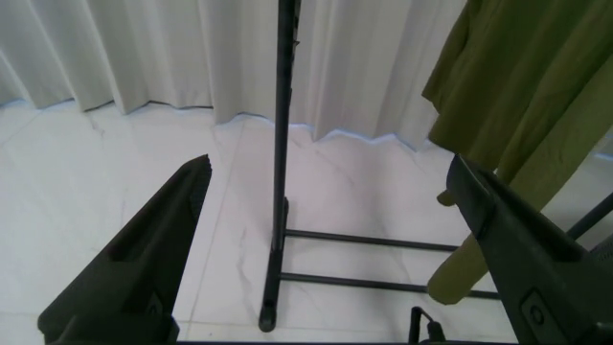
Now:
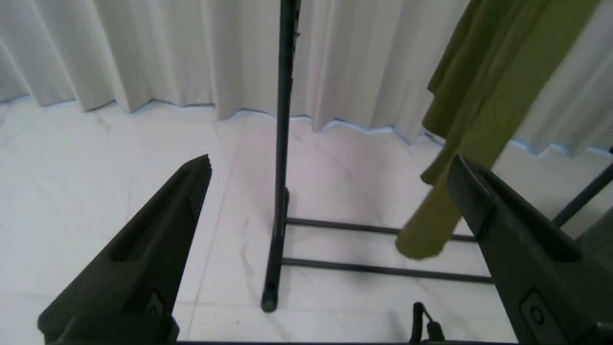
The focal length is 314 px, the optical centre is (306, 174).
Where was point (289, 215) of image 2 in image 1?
[289, 226]
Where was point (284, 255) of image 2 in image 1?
[283, 269]
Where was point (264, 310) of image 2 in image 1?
[262, 330]
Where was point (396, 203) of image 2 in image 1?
[400, 213]
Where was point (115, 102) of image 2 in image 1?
[113, 102]
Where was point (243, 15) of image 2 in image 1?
[243, 17]
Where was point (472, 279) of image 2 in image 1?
[480, 295]
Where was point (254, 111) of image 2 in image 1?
[253, 115]
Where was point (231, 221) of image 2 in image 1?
[228, 233]
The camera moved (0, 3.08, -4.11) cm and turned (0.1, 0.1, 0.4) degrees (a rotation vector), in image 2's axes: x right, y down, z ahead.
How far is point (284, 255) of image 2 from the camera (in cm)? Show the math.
Same point in image 1: (283, 269)
Lens distortion: small
Corrected for the turn = (283, 269) rotated by (-0.1, -0.1, -0.4) degrees = (283, 270)
Parallax in y = 270 − 255 = 15 px
Pixels from centre = 270 − 174 = 96 px
Depth = (focal length × move down − pixels from centre × move ahead) ÷ parallax = (314 × 3.08 − 96 × (-4.11)) ÷ 15 = (967.12 − (-394.56)) ÷ 15 = 1361.68 ÷ 15 = 90.8 cm
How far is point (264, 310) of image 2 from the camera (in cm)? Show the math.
Same point in image 1: (262, 330)
Lens distortion: small
Corrected for the turn = (262, 330) rotated by (-0.1, -0.1, -0.4) degrees = (262, 331)
Parallax in y = 331 − 310 = 21 px
Pixels from centre = 331 − 174 = 157 px
Depth = (focal length × move down − pixels from centre × move ahead) ÷ parallax = (314 × 3.08 − 157 × (-4.11)) ÷ 21 = (967.12 − (-645.27)) ÷ 21 = 1612.39 ÷ 21 = 76.8 cm
